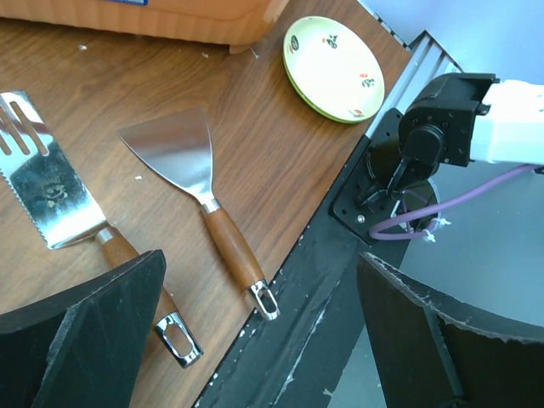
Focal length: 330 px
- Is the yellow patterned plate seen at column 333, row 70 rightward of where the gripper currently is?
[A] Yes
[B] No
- A
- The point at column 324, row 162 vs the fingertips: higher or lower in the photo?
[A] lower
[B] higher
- B
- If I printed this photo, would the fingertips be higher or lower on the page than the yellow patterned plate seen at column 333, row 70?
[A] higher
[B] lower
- B
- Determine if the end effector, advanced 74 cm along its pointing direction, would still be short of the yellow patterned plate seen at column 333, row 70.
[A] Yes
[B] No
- B
